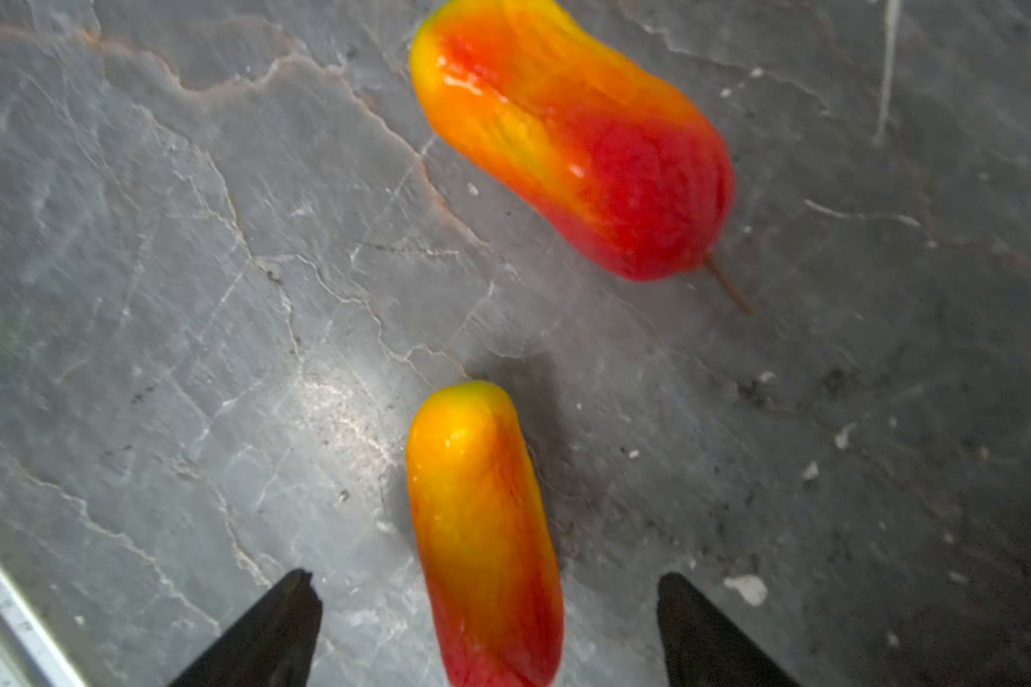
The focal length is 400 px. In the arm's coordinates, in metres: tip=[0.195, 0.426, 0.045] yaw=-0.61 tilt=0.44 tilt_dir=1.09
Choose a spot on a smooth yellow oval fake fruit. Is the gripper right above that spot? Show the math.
Smooth yellow oval fake fruit: pixel (473, 490)
Where the gripper would land: (489, 585)
Gap right in the picture ≈ -0.004 m
Gap up in the picture ≈ 0.022 m
Picture right, in the arm's axes = (cos(yaw), sin(yaw)) = (cos(-0.61), sin(-0.61)) = (0.820, -0.573)
Picture up, in the arm's axes = (-sin(yaw), cos(yaw)) = (0.573, 0.820)
Move = gap right × picture right + gap up × picture up = -0.004 × (0.820, -0.573) + 0.022 × (0.573, 0.820) = (0.009, 0.020) m
New position = tip + move = (0.195, 0.426) + (0.009, 0.020) = (0.204, 0.446) m
Distance to move = √(0.009² + 0.020²) = 0.022 m
Lined up (within 0.02 m)? 0.022 ≥ 0.02, so no
